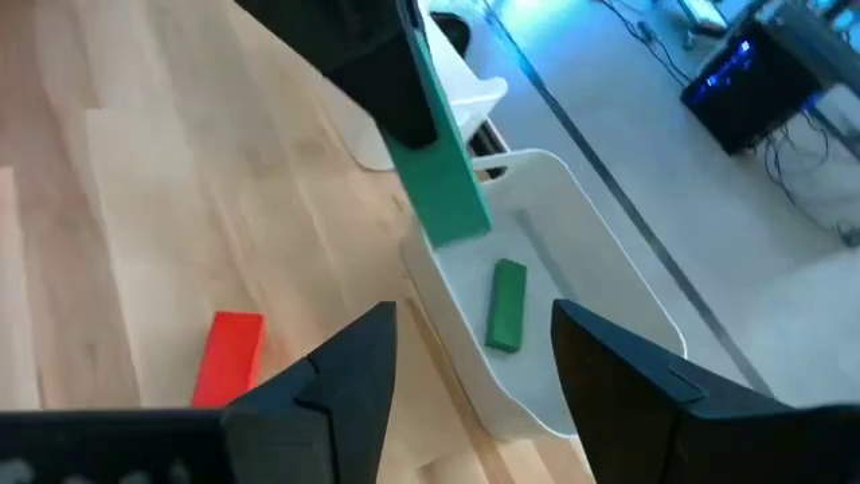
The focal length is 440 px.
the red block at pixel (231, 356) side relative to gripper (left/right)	left
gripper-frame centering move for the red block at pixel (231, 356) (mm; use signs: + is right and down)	-132, 96
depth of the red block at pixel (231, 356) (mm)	253
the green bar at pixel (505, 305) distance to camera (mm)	349
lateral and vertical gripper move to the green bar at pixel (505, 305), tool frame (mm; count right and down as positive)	42, 114
